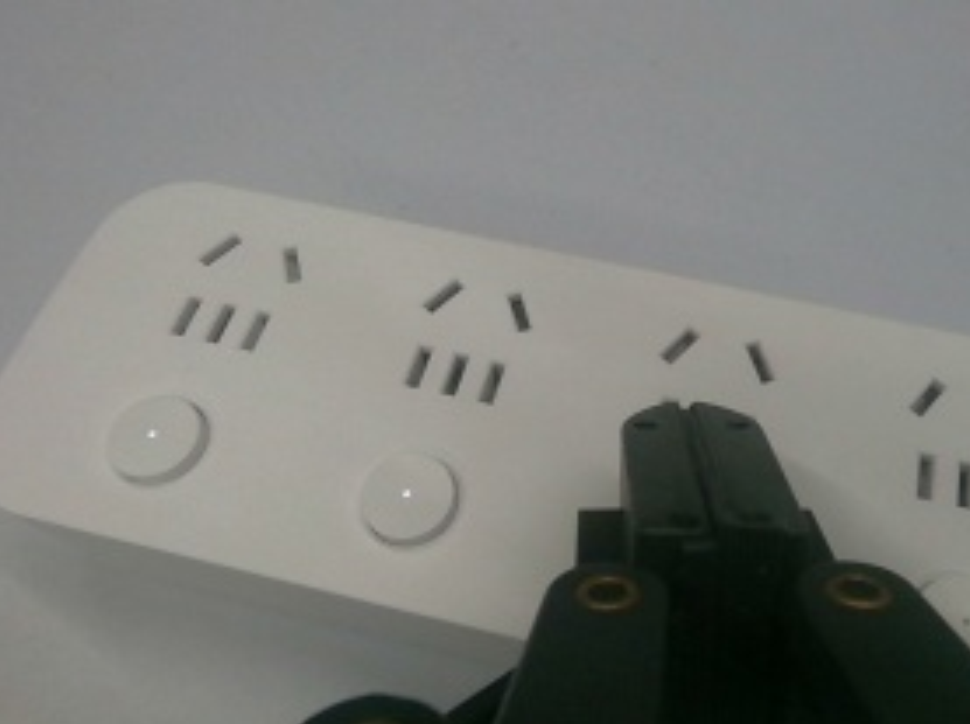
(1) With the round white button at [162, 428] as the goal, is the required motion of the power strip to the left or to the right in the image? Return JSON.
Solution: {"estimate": "left"}
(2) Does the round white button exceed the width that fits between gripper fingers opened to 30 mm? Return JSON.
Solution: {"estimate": false}
